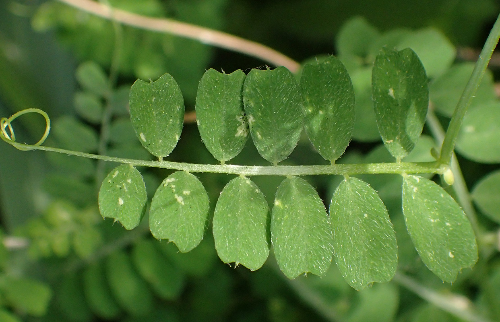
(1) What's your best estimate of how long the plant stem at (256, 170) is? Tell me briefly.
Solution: That's around 5.4 cm.
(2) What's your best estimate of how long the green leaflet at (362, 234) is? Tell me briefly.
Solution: That's around 1.3 cm.
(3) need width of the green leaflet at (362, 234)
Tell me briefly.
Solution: 0.7 cm wide.
